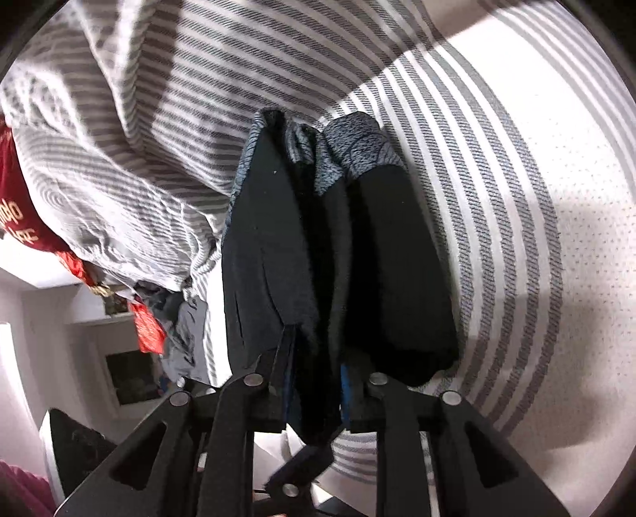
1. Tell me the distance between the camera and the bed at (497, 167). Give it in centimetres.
Maybe 10.1 cm.
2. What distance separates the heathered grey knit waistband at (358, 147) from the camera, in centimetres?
Depth: 13.2 cm.
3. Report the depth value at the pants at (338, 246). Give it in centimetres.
The camera is 11.3 cm from the pants at (338, 246).
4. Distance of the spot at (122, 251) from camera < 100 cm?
yes
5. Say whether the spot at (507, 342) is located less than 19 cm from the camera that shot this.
yes
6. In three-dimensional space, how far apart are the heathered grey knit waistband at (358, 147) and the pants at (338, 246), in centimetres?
My estimate is 6.6 cm.
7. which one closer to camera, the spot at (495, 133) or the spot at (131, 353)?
It's the spot at (495, 133).
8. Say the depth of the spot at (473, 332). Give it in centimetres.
Approximately 11.9 cm.
